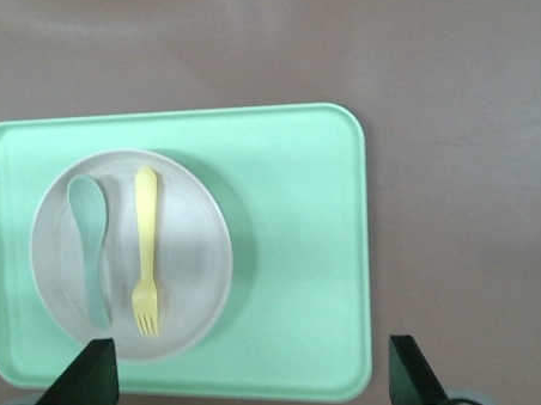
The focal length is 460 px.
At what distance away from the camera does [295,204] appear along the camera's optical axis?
41.6 cm

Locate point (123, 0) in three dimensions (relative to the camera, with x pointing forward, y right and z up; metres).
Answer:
(0.429, -0.138, 0.191)

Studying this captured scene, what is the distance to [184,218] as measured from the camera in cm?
43.3

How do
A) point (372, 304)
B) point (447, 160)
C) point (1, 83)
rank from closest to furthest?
point (447, 160)
point (372, 304)
point (1, 83)

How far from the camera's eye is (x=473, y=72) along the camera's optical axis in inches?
14.87

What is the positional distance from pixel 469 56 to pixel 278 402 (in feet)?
1.158

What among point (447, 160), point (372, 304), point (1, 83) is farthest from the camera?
point (1, 83)

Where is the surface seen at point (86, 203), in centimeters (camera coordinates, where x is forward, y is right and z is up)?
(43.2, -16.9, -0.1)

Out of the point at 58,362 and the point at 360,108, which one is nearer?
the point at 360,108

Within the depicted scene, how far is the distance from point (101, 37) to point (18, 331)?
304 mm

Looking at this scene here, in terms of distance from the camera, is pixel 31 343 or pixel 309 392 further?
pixel 31 343

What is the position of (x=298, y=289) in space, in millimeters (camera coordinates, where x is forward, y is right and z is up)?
(423, 26, -78)

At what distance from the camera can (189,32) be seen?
16.54 inches

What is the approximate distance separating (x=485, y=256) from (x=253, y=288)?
205 mm

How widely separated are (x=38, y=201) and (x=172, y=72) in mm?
185

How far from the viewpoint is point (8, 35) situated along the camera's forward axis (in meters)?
0.454

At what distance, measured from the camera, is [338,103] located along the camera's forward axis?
401 millimetres

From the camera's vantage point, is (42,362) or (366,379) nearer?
(366,379)

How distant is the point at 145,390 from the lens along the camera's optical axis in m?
0.461

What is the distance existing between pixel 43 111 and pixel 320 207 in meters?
0.286

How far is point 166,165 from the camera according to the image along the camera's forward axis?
0.427 m

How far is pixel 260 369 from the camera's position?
43.7cm

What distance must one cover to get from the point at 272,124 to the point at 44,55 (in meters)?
0.237
